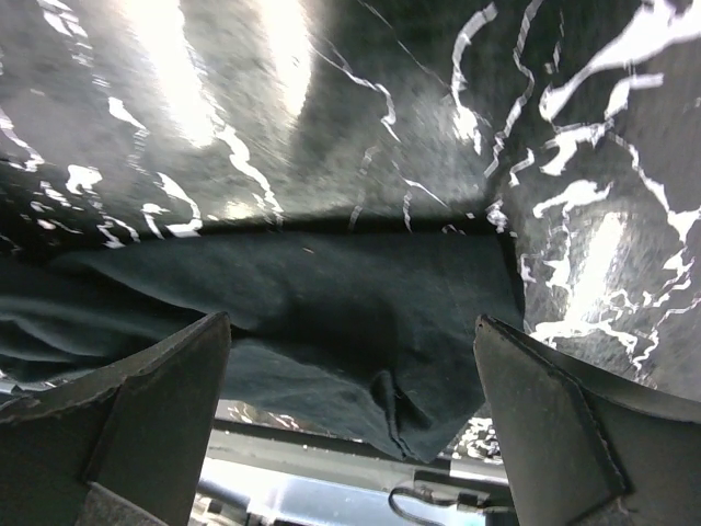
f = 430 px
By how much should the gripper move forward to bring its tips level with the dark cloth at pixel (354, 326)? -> 2.5 centimetres
